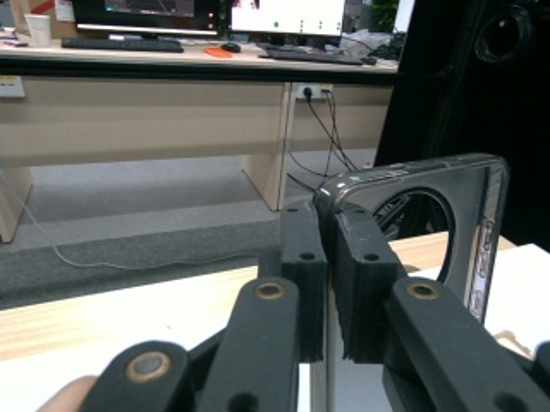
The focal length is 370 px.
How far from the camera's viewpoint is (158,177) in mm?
2229

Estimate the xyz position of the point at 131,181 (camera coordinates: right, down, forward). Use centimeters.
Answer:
(-81.4, -14.2, 215.9)

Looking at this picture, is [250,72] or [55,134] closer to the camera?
[250,72]

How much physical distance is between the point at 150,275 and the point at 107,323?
1095 millimetres

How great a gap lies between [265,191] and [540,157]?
126.5cm

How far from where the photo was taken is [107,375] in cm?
5.5

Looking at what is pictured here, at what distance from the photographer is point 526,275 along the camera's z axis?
531mm

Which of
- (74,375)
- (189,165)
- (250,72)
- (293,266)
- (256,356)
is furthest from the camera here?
(189,165)

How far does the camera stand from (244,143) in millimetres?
1730

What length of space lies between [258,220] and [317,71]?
919 mm

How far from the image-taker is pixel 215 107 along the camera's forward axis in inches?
62.96

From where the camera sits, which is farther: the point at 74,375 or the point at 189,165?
the point at 189,165

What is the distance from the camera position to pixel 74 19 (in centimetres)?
158.3

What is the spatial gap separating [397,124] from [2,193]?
1633 millimetres

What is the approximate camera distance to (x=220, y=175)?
7.560 feet

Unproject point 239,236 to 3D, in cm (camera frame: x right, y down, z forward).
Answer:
(-16.3, 14.1, 176.0)

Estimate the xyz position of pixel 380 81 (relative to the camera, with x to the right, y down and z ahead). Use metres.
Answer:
(0.368, -0.433, 1.280)

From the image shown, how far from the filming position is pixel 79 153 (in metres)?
1.53

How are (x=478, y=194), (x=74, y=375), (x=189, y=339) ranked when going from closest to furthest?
(x=478, y=194) < (x=74, y=375) < (x=189, y=339)

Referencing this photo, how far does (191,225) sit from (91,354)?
1.46m

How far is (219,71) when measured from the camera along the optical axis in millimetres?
1076

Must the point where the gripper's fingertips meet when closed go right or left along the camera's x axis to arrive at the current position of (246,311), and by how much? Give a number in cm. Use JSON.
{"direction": "left", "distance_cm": 2.0}

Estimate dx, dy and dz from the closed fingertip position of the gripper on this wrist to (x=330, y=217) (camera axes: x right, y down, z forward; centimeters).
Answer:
(0.3, -0.4, 0.1)

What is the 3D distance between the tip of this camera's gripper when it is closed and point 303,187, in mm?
2068

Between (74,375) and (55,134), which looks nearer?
(74,375)

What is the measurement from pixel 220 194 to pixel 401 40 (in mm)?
1269

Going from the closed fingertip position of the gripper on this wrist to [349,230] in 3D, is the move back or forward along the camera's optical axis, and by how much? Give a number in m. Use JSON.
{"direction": "back", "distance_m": 0.022}
